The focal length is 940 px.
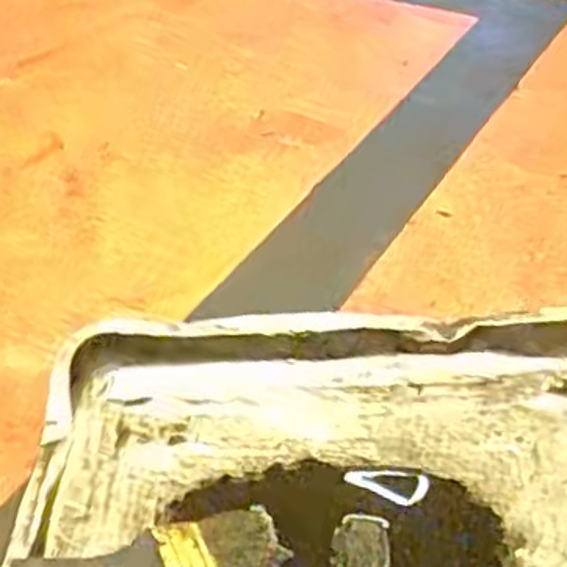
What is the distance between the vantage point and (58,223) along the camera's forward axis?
0.86 meters

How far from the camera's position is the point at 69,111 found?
3.353 ft

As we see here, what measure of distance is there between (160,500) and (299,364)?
13.5cm

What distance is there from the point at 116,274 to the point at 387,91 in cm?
37.6

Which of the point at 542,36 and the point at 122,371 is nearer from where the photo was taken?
the point at 122,371

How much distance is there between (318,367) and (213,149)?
0.37 meters

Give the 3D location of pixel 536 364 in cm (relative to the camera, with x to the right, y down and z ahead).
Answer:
(16.9, 5.4, 63.7)

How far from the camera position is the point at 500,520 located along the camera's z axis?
565 mm

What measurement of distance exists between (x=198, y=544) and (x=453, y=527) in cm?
15.2

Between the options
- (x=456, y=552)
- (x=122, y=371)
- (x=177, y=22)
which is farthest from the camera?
(x=177, y=22)

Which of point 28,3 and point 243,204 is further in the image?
point 28,3

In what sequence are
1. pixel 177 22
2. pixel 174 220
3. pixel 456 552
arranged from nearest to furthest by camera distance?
pixel 456 552
pixel 174 220
pixel 177 22

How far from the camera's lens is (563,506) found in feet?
1.86

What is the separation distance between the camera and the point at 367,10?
1.19m

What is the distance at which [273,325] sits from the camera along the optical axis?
645 mm

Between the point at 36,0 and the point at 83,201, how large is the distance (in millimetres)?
531

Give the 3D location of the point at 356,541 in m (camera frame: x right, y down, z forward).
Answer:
(0.042, 0.151, 0.554)

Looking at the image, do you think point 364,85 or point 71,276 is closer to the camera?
point 71,276

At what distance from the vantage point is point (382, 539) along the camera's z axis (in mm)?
555

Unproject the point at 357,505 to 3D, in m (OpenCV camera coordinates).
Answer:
(0.046, 0.137, 0.583)

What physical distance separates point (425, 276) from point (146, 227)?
0.25 meters

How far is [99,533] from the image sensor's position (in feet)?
1.83

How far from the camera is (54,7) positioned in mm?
1266
